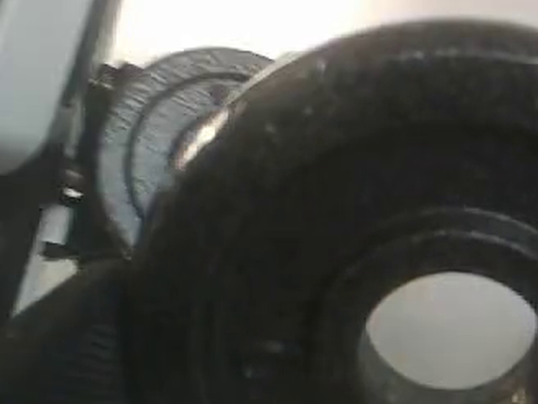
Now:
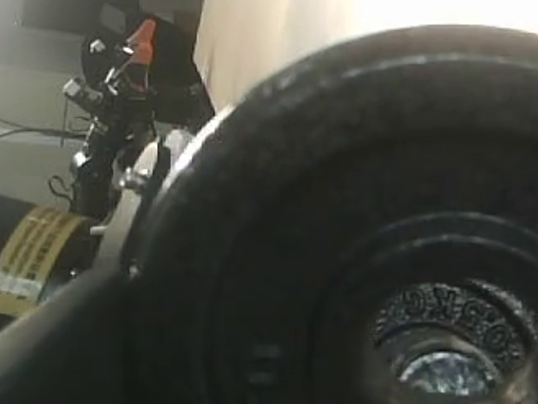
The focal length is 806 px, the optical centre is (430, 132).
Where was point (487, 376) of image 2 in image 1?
moved
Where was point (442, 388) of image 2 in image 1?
moved
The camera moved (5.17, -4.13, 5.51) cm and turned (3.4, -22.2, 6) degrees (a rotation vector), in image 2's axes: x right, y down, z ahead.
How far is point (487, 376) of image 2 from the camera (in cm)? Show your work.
In image 1: it moved, so can't triangulate
Depth ≈ 9.4 cm
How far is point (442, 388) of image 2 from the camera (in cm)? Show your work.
In image 1: it moved, so can't triangulate
Depth ≈ 9.5 cm
